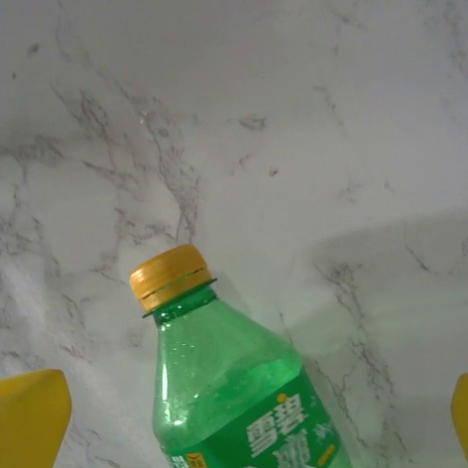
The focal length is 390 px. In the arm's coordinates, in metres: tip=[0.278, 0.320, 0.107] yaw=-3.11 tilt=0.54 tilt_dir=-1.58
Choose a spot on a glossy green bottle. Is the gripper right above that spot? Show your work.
Glossy green bottle: pixel (229, 397)
Going straight down, the gripper lands at: (258, 356)
Offset right in the image ≈ -0.009 m
Offset up in the image ≈ -0.012 m
Image right, in the arm's axes = (cos(yaw), sin(yaw)) = (cos(-3.11), sin(-3.11)) = (-1.000, -0.032)
Image up, in the arm's axes = (-sin(yaw), cos(yaw)) = (0.032, -1.000)
Move = offset right · image right + offset up · image up = -0.009 · (-1.000, -0.032) + (-0.012) · (0.032, -1.000) = (0.009, 0.012) m
New position = tip + move = (0.278, 0.320) + (0.009, 0.012) = (0.287, 0.332) m
Distance to move = √(0.009² + 0.012²) = 0.015 m
Lined up (within 0.02 m)? 0.015 < 0.02, so yes
